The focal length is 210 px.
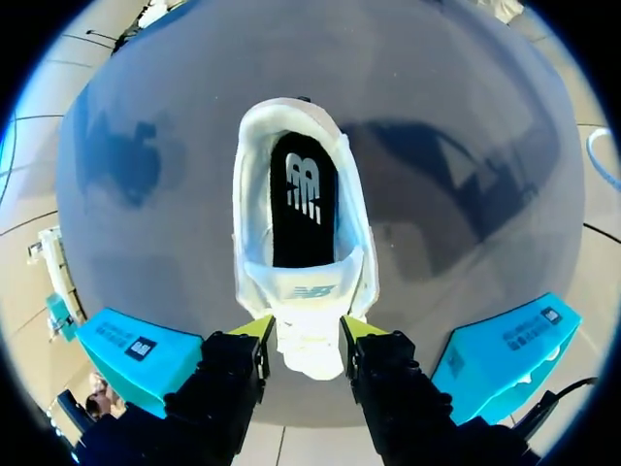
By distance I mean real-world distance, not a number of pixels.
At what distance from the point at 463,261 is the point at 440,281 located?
1.67 inches

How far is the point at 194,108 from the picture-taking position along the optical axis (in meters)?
0.189

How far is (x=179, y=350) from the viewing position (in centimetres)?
24.0

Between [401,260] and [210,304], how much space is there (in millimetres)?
260

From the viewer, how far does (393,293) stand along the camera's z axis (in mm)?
231

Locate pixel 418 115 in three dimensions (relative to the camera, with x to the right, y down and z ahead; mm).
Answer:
(122, -136, 173)

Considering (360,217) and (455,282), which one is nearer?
(360,217)

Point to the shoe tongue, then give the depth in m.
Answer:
(309, 348), 0.174 m

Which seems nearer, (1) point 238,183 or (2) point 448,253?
(1) point 238,183

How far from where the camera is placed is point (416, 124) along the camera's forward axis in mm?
177

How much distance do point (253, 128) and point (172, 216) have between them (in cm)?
20.7

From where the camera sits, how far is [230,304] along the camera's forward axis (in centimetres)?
25.5

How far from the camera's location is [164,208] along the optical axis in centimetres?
22.7

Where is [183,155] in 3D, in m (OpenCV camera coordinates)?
(-0.155, -0.102, 0.206)

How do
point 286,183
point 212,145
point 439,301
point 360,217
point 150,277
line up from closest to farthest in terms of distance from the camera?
point 360,217 < point 286,183 < point 212,145 < point 439,301 < point 150,277

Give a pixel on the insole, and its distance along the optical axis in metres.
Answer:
(299, 228), 0.177 metres

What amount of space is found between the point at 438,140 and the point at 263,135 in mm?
194

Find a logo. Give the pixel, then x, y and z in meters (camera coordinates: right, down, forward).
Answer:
(303, 185), at (-0.004, -0.043, 0.166)

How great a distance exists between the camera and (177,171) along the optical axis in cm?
21.2

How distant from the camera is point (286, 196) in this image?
171 millimetres
